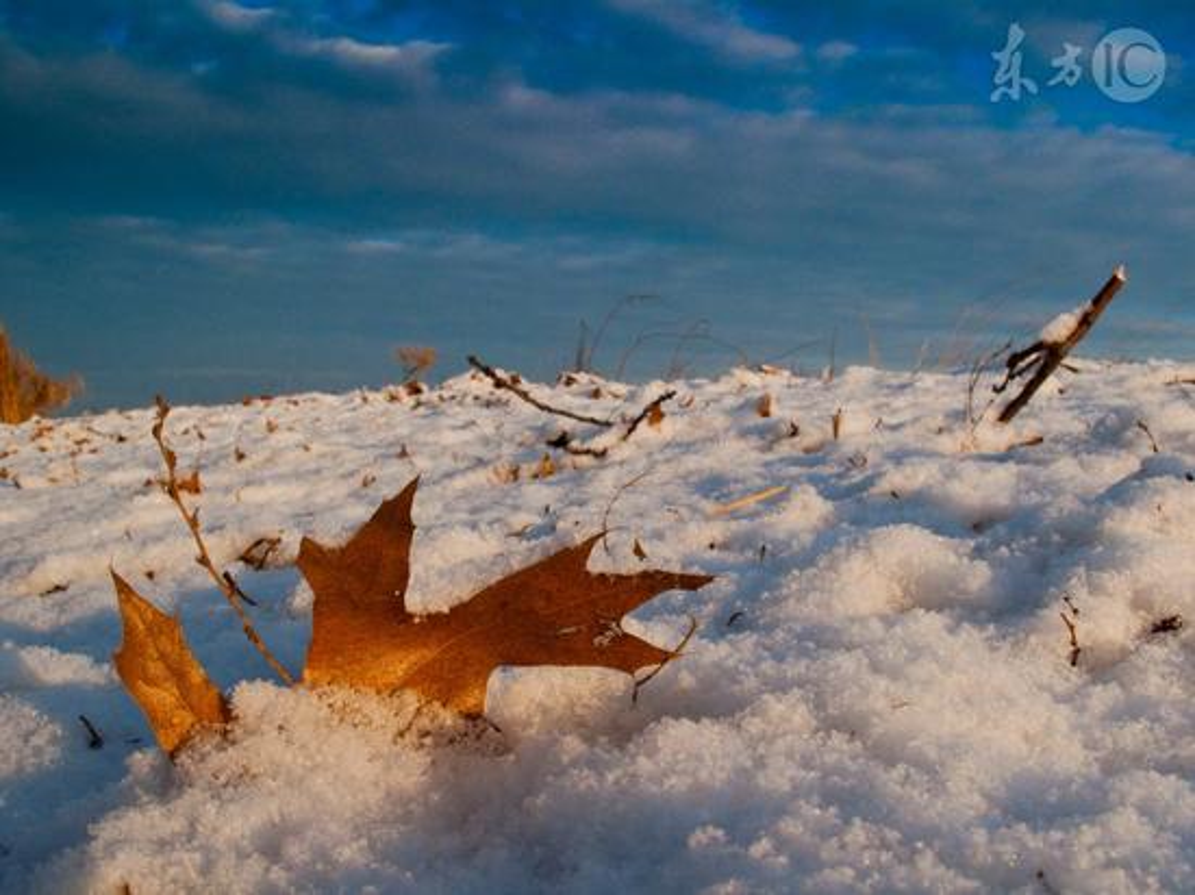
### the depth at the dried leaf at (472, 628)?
16in

